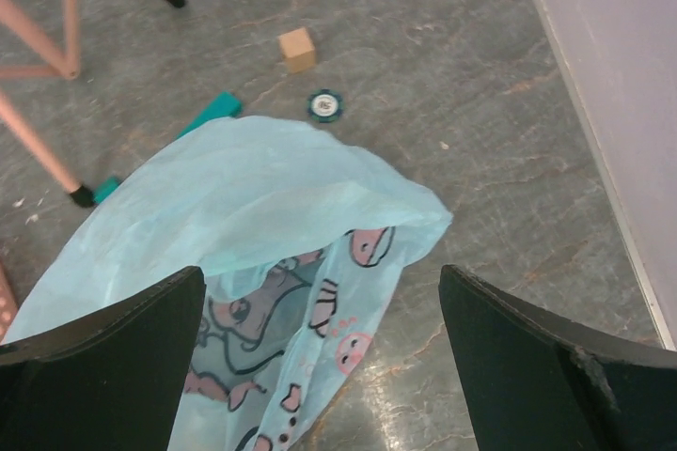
Q1. Is the tan cube at (296, 49) too wide for fingers limited to a 0.05 m opening? Return a boolean.
A1. False

Q2. If the tan cube at (296, 49) is the reference, is the bag at (239, 197) farther from the camera or closer?
A2. Closer.

Q3. In camera depth, does carrying the bag at (239, 197) to the small round token take it farther from the lens or closer to the lens?
A3. Farther.

